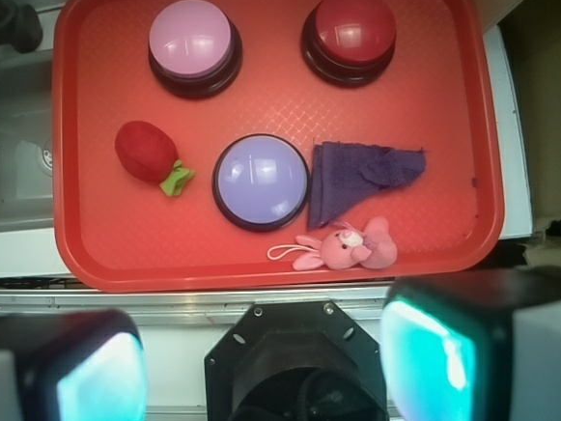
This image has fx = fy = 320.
[INFO] estimated depth of the strawberry near (145, 153): 25 cm
[INFO] the surface at (167, 351) depth (from camera): 28 cm
[INFO] lens-to-surface at (388, 126) distance: 30 cm
[INFO] the surface at (182, 395) depth: 28 cm
[INFO] spatial distance the strawberry near (145, 153) to the surface at (388, 126): 22 cm
[INFO] the surface at (56, 227) z distance from camera: 27 cm
[INFO] range to the surface at (20, 105): 29 cm
[INFO] the surface at (164, 248) distance to camera: 29 cm
